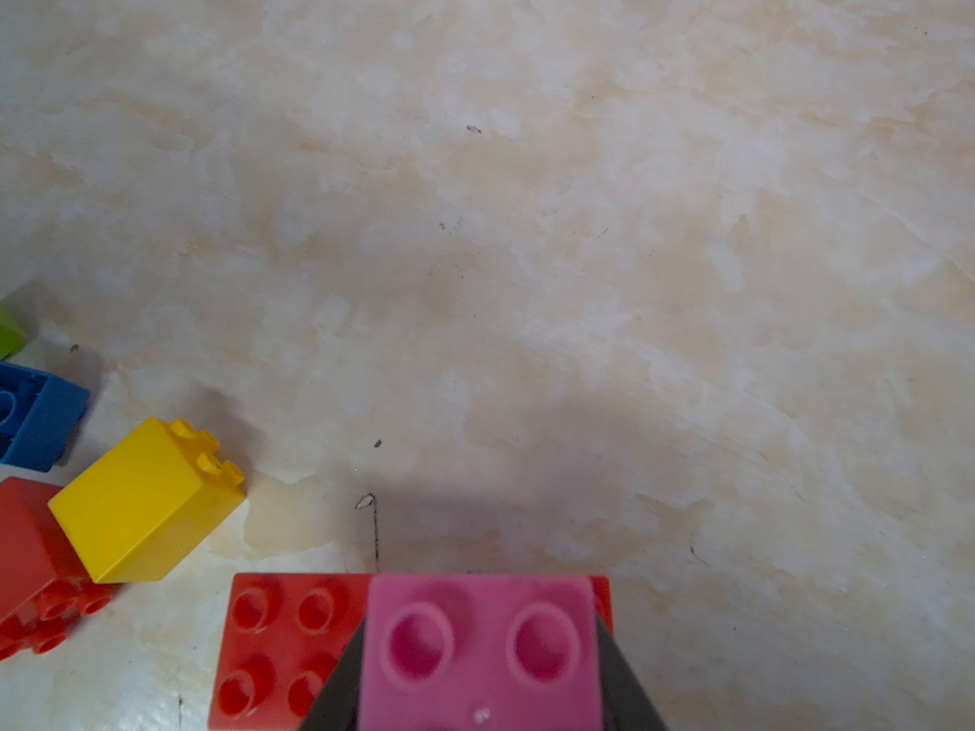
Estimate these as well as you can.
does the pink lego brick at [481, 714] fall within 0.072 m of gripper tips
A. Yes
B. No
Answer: A
